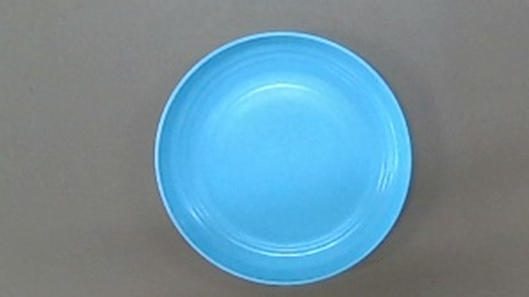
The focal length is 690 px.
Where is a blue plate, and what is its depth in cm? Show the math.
Pixel: (284, 152)
Edge pixels: (155, 158), (410, 158)
Apparent size = 410 - 155 = 255 px
True size ~ 19.5 cm
Distance from the camera = focal length * true size / apparent size = 690 * 19.5 / 255 = 52.8 cm
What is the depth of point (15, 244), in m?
0.57
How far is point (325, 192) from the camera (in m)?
0.55
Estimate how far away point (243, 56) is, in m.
0.52
